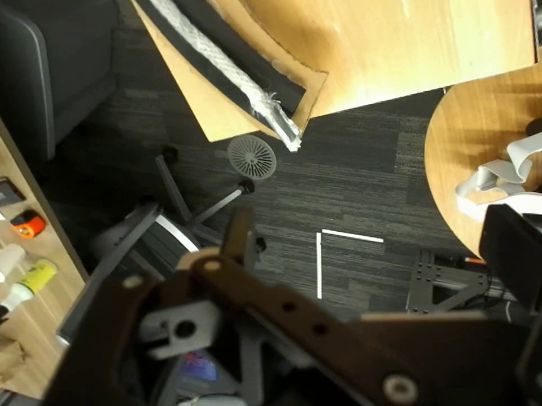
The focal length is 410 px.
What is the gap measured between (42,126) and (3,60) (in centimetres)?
20.1

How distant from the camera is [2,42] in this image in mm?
1205

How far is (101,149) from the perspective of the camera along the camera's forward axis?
1997mm

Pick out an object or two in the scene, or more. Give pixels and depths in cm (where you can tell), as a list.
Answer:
- rope (214, 56)
- round stool (466, 106): 62.1 cm

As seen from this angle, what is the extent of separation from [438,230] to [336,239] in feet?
1.484

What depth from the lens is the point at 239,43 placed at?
0.503m

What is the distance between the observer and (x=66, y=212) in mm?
2352

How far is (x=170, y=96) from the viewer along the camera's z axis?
170.1cm

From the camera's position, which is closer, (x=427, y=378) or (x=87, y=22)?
(x=427, y=378)

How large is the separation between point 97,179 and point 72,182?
0.179 m

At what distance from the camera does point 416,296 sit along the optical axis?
169.4cm

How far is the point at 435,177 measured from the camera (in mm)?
706

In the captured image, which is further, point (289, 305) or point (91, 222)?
point (91, 222)

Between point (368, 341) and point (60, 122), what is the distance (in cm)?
152.7

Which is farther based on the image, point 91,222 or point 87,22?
point 91,222

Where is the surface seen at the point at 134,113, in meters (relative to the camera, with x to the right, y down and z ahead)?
(-0.579, -0.381, 1.816)

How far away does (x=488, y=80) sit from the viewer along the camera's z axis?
58.4 centimetres

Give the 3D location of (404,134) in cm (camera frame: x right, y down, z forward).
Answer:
(49.5, -25.5, 150.3)
